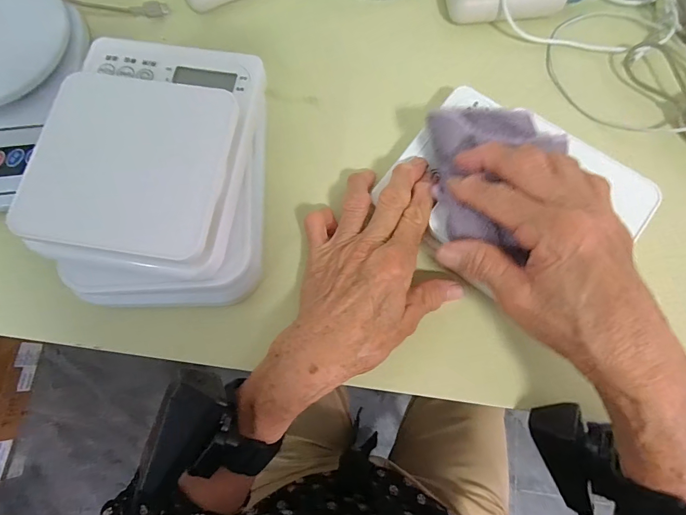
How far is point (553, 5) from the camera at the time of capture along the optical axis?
36.6 centimetres

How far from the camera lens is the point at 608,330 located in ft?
0.64

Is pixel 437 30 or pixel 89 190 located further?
pixel 437 30

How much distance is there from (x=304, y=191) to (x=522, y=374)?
8.60 inches

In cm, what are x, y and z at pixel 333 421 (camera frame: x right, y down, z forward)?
(-1.4, 22.6, 51.5)

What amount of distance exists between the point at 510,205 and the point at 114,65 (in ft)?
0.98

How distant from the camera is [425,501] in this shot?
385 millimetres

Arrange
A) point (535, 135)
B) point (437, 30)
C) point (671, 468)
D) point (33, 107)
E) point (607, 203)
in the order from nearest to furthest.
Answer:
point (671, 468)
point (607, 203)
point (535, 135)
point (33, 107)
point (437, 30)

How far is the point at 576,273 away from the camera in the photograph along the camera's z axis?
20.1cm

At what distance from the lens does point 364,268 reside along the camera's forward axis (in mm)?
252

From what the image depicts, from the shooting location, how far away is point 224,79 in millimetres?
288

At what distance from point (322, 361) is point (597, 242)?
162mm

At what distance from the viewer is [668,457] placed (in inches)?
7.60

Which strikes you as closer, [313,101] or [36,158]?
[36,158]

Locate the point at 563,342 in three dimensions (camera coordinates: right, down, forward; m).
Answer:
(0.118, 0.047, 0.209)

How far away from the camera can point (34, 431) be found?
39.53 inches

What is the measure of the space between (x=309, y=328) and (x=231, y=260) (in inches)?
2.92

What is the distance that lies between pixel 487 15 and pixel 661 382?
32.6cm

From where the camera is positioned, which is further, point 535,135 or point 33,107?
point 33,107

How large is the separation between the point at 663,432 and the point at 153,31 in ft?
1.58

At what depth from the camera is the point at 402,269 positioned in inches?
9.80

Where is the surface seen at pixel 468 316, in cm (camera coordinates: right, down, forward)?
(9.7, 4.7, 30.0)

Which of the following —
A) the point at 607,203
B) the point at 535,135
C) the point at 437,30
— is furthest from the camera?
the point at 437,30
